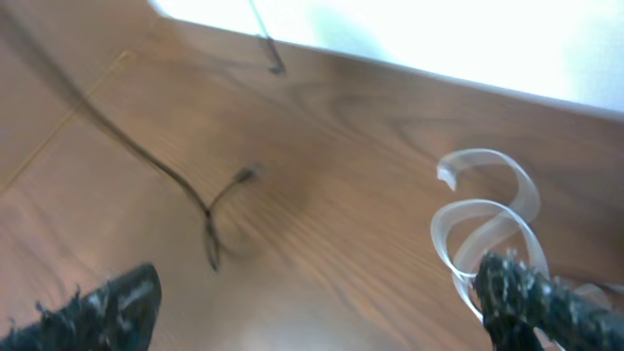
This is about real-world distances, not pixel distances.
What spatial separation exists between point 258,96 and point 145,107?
0.276m

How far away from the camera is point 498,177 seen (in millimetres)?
381

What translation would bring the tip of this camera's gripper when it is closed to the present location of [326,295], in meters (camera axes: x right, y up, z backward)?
(0.021, -0.114, -0.291)

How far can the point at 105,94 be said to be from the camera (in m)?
0.751

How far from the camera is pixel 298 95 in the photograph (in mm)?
547

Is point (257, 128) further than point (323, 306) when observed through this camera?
Yes

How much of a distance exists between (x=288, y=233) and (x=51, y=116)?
2.213 feet

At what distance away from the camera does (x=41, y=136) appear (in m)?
0.728

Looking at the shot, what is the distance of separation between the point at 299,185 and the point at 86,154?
50.8cm

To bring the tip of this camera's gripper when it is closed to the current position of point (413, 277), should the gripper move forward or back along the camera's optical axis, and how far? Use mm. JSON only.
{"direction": "forward", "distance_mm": 269}

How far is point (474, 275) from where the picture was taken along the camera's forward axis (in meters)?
0.345

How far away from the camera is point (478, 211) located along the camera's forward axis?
1.222ft

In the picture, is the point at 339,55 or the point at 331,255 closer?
the point at 331,255

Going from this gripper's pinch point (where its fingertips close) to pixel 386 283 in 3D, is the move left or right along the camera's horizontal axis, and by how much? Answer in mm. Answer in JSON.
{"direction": "right", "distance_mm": 91}

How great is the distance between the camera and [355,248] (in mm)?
400

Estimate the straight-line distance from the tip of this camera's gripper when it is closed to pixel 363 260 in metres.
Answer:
0.311

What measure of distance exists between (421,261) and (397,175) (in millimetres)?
115

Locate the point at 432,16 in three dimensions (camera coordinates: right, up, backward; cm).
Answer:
(15.7, 20.1, -39.9)

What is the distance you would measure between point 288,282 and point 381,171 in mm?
193

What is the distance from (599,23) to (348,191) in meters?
0.313

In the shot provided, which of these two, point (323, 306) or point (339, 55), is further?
point (339, 55)

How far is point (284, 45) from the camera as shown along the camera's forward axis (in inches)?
24.35

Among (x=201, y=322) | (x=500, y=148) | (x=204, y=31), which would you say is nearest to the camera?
(x=500, y=148)

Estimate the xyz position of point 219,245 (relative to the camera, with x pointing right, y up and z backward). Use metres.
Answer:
(-0.131, -0.105, -0.465)

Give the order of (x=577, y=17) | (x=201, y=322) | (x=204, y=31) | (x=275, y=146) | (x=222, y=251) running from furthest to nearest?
(x=204, y=31) > (x=275, y=146) > (x=222, y=251) > (x=201, y=322) > (x=577, y=17)

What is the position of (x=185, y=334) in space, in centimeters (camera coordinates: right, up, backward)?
(-16.5, -21.6, -42.1)

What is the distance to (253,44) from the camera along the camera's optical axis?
2.135 feet
